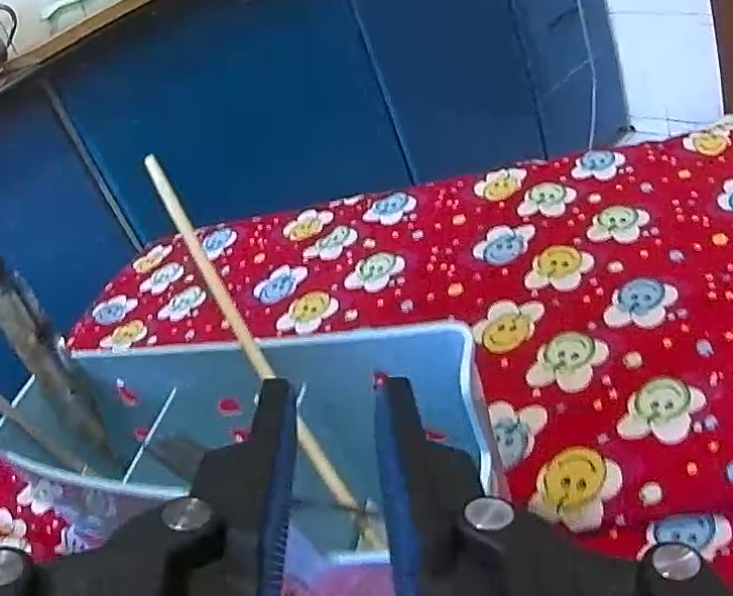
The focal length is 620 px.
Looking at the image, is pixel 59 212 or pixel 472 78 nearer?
pixel 59 212

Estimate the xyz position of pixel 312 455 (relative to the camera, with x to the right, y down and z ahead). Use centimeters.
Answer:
(-1.8, 5.3, 20.4)

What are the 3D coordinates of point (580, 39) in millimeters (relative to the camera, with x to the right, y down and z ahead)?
(508, -589, 1292)

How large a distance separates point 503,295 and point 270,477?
0.895 ft

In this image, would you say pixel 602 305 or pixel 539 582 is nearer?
pixel 539 582

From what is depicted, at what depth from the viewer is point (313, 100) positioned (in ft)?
2.931

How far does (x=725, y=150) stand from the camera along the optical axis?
0.369 metres

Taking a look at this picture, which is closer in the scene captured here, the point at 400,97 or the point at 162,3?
the point at 162,3

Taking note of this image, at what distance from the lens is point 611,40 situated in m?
1.382

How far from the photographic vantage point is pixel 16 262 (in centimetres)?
68.2

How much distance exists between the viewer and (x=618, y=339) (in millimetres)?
290

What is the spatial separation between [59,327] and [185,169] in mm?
272

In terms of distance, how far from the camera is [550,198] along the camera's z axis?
0.399 meters

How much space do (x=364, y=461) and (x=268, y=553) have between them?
0.536ft

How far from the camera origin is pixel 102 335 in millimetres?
464

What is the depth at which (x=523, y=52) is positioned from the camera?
117.5cm

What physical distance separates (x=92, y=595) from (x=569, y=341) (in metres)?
0.273
